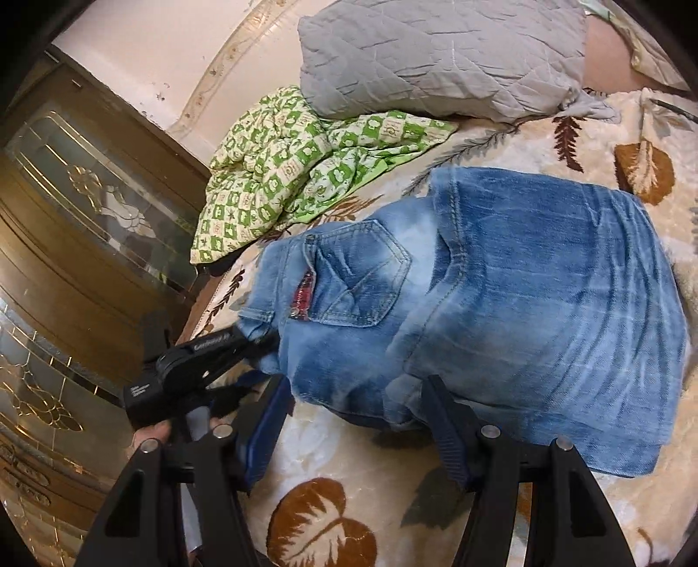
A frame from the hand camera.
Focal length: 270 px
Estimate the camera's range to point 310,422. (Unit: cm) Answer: Its depth is about 23.3 centimetres.
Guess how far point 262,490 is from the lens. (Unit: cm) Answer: Close to 21.9 centimetres.
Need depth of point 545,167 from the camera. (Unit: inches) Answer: It's 8.3 inches away.
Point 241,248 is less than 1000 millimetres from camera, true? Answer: Yep.
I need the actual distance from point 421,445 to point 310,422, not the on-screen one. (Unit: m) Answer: Just about 0.112 metres.
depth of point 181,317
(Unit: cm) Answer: Around 96.2 centimetres.
